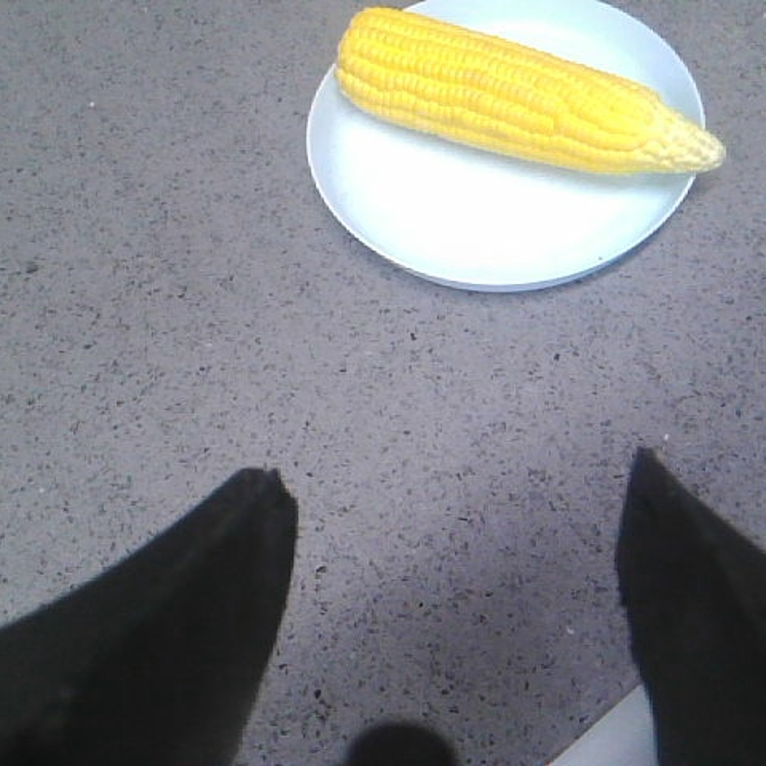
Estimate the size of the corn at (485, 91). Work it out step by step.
Actual size ~ 18.0 cm
Edges: (338, 49), (721, 159)
Apparent size = sqrt((721 - 338)**2 + (159 - 49)**2) = 398 px
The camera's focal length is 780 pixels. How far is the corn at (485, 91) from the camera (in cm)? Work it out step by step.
Depth = focal length * actual size / apparent size = 780 * 18.0 / 398 = 35.3 cm
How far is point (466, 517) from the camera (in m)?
0.295
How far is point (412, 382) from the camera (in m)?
0.324
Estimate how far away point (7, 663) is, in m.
0.069
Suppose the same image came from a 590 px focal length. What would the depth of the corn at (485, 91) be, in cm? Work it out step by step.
Depth = focal length * actual size / apparent size = 590 * 18.0 / 398 = 26.7 cm
